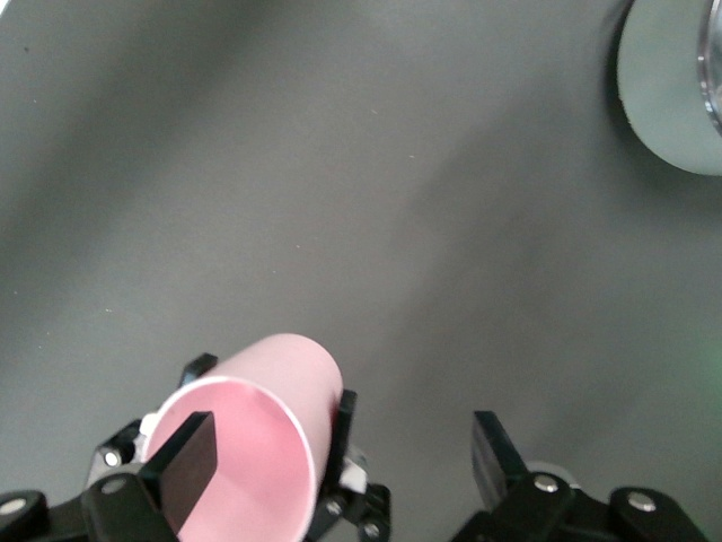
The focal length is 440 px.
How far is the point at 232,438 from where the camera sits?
21.0 cm

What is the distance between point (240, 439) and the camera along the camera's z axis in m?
0.211

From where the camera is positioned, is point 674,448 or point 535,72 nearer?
point 535,72

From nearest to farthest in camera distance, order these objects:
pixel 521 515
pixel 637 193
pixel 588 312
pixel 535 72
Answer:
pixel 521 515 < pixel 535 72 < pixel 637 193 < pixel 588 312

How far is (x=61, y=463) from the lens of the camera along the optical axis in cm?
58.5

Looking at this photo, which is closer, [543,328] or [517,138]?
[517,138]

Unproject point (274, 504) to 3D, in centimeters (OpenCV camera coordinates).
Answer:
(-3.8, 9.8, 18.4)

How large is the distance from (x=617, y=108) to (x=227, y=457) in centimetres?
50.8

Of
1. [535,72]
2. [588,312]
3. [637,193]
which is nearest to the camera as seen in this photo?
[535,72]

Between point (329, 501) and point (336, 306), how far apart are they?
1.162ft

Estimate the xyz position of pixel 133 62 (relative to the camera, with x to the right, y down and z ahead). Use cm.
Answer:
(-24.0, -21.9, 45.1)

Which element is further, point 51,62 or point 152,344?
point 152,344

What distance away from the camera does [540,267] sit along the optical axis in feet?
1.709

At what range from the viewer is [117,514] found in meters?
0.096

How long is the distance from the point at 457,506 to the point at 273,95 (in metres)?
0.589

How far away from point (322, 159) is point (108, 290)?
300mm

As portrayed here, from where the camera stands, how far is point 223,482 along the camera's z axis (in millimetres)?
194

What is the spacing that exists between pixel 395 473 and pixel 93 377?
416 mm

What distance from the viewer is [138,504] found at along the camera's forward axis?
0.326 feet

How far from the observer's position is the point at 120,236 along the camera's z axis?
0.501 metres

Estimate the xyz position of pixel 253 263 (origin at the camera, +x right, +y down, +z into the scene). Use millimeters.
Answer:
(-130, -11, 513)

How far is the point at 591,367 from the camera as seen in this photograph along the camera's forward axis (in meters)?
0.560

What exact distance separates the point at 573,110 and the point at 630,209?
0.444 feet
